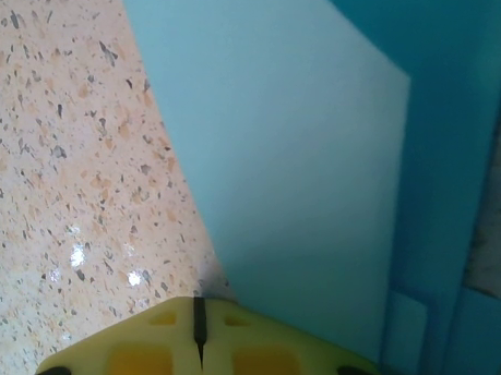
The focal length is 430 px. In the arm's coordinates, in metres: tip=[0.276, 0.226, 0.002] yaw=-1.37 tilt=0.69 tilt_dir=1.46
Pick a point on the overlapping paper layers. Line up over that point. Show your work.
Overlapping paper layers: pixel (284, 135)
Going straight down, the gripper lands at: (204, 321)
Error right in the image ~ 0.020 m
Error up in the image ~ 0.044 m
Image right, in the arm's axes = (cos(yaw), sin(yaw)) = (cos(-1.37), sin(-1.37)) = (0.199, -0.980)
Image up, in the arm's axes = (-sin(yaw), cos(yaw)) = (0.980, 0.199)
Move = error right * image right + error up * image up = 0.020 * (0.199, -0.980) + 0.044 * (0.980, 0.199) = (0.047, -0.011) m
Target = tip + move = (0.276, 0.226) + (0.047, -0.011) = (0.323, 0.215) m
Distance to move = sqrt(0.047**2 + (-0.011)**2) = 0.048 m
Lined up before the move (within 0.02 m)? 0.048 >= 0.02, so no
